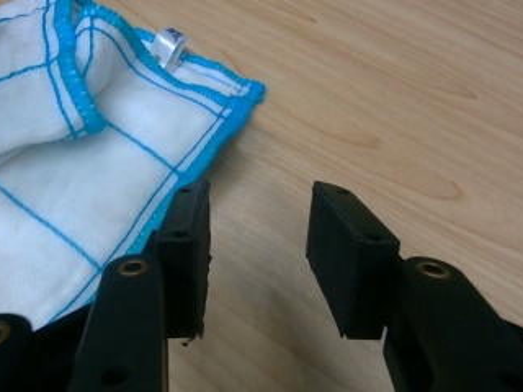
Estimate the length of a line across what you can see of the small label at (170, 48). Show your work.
Physical size: about 1.7 cm
Edge pixels: (156, 34), (180, 58)
Size in pixels = sqrt((180 - 156)^2 + (58 - 34)^2) = 34 px
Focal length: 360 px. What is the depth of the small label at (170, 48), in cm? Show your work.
Depth = focal length * physical size / size in pixels = 360 * 1.7 / 34 = 18.0 cm
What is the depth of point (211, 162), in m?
0.164
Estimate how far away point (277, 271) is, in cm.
14.0
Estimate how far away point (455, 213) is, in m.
0.153
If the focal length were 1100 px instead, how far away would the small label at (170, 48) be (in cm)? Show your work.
Depth = focal length * physical size / size in pixels = 1100 * 1.7 / 34 = 55.0 cm
